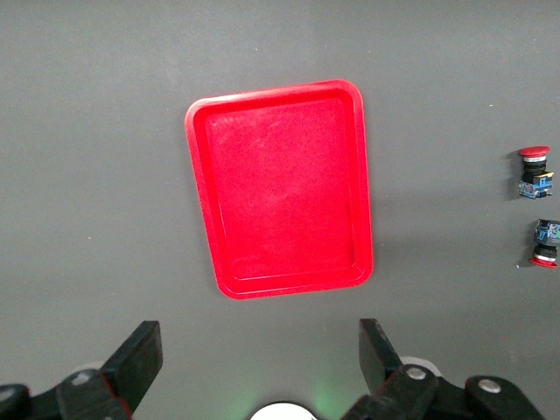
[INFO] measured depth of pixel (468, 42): 49.5 cm.
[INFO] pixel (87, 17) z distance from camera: 48.5 cm.
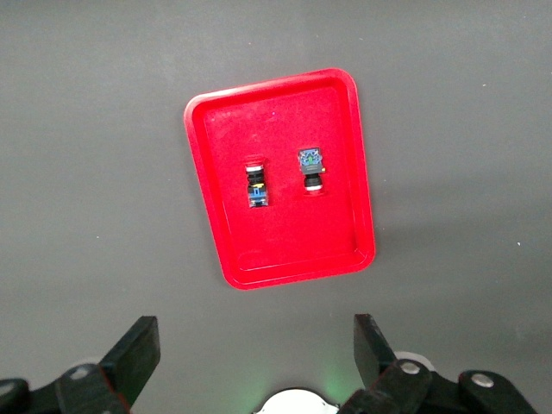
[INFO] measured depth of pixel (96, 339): 64.9 cm.
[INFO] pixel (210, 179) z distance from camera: 54.1 cm.
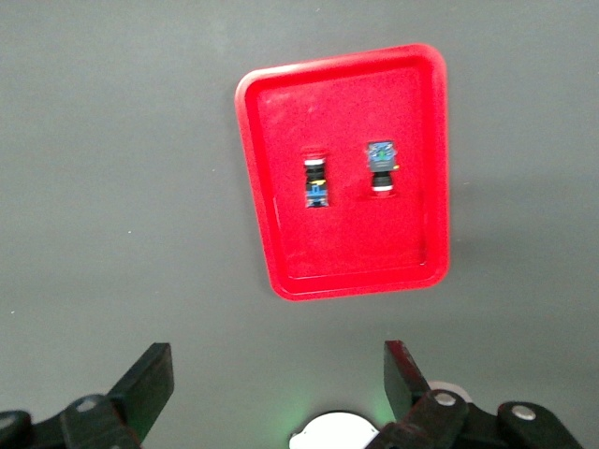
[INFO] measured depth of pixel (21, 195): 54.8 cm.
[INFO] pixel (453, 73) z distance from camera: 46.6 cm.
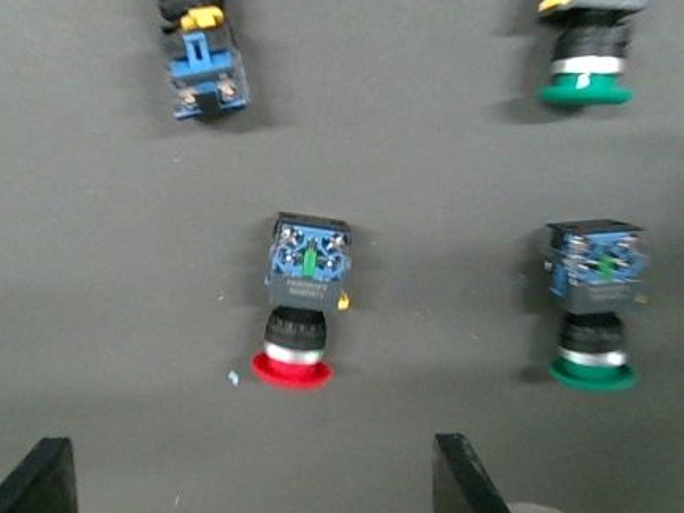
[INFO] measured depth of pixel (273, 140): 28.7 cm.
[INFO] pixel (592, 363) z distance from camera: 29.4 cm.
